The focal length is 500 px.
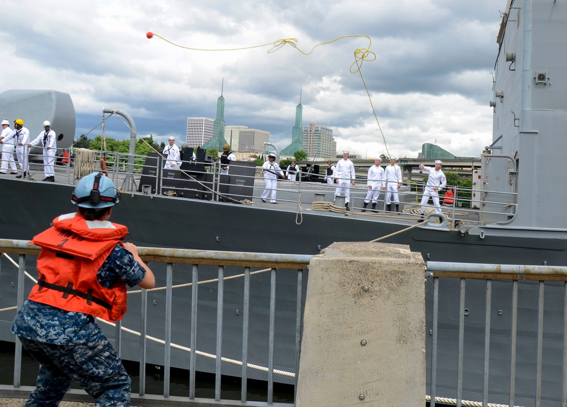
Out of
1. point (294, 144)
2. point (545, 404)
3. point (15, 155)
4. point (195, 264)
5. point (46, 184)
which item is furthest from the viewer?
point (294, 144)

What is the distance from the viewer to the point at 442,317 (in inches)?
328

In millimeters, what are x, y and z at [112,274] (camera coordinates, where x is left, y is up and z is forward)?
(886, -368, 2605)

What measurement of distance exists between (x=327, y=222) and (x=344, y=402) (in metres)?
5.97

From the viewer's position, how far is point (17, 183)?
32.1 feet

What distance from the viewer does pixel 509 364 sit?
26.8 ft

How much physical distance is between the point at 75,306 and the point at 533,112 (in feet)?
26.4

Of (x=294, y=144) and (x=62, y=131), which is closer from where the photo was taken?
(x=62, y=131)

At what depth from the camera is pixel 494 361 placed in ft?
27.2

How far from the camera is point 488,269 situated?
304 cm

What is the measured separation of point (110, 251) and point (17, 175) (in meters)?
10.3

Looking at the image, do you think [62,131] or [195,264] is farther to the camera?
[62,131]

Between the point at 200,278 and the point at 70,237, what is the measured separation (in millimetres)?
6909

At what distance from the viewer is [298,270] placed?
3176 millimetres

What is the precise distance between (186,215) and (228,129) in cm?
1746

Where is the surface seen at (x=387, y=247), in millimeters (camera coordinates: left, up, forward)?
(-641, -268, 3086)

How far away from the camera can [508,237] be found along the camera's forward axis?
26.7 feet

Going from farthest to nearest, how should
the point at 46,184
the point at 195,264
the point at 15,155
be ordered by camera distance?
the point at 15,155
the point at 46,184
the point at 195,264

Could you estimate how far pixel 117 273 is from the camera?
260cm

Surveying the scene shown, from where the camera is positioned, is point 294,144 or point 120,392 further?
point 294,144

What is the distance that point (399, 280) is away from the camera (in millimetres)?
2768

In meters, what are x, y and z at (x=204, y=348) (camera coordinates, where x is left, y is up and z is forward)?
(1.45, -2.66, 9.21)

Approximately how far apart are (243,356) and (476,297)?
609cm
